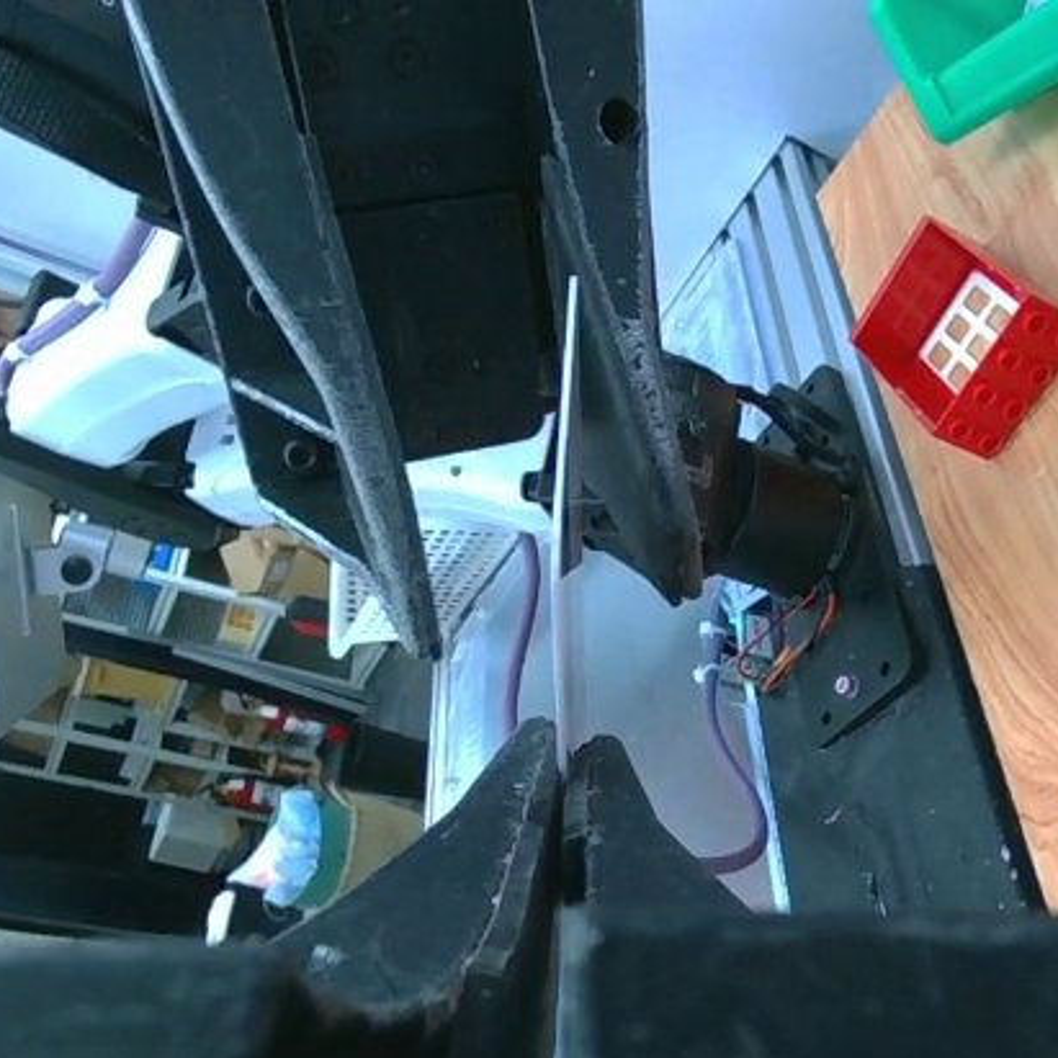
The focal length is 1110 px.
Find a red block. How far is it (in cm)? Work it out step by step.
Location: (964, 335)
Endpoints: (914, 408), (1006, 274)
Apparent size = sqrt((1006 - 914)**2 + (408 - 274)**2) = 163 px
Physical size ~ 6.1 cm
Depth = focal length * physical size / apparent size = 1110 * 6.1 / 163 = 41.5 cm
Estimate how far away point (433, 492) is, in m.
0.481
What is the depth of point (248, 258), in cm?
16.5
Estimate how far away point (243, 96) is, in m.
0.166
